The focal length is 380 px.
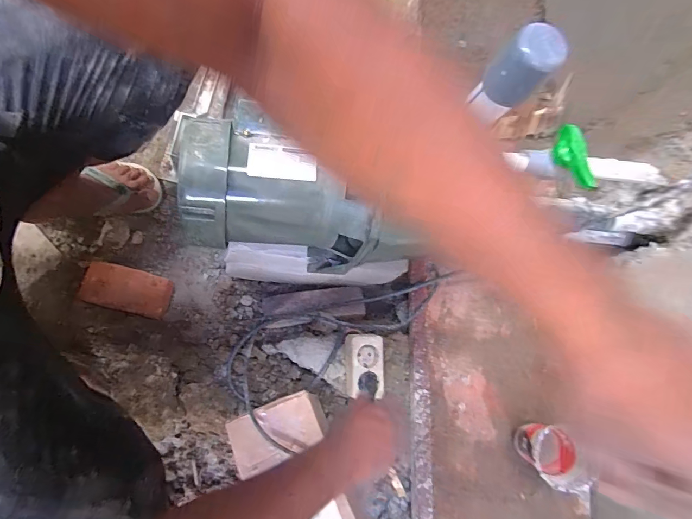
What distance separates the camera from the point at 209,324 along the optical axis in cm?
71.5

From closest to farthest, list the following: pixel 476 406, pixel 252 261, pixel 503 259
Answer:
1. pixel 503 259
2. pixel 252 261
3. pixel 476 406

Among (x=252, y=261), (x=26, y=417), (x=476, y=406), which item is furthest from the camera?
(x=476, y=406)

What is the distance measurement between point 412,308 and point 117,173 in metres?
0.63

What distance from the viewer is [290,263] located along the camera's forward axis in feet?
2.00

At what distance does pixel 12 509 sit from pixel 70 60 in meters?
0.44

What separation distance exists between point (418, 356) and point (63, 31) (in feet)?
2.15

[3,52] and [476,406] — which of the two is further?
[476,406]

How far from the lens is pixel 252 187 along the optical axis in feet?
1.43

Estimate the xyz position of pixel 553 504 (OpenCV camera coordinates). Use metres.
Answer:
(0.346, 0.411, 0.651)

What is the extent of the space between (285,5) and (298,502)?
0.41 m

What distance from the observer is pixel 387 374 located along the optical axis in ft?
2.21

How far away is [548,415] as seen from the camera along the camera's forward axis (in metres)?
0.68

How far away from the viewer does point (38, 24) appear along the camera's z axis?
348 mm

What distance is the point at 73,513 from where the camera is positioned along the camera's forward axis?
1.089ft

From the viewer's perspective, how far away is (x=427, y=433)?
0.65m

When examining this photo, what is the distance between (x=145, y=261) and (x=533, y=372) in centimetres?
76.9

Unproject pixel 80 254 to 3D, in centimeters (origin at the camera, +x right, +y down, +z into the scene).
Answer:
(-53.6, -1.0, 71.4)

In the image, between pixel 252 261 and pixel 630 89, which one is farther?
pixel 630 89

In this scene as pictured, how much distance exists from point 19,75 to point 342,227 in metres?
0.37

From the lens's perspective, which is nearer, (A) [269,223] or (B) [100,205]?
(A) [269,223]

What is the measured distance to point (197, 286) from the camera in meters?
0.73

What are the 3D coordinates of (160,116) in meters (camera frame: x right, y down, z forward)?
(-0.241, -0.185, 0.474)
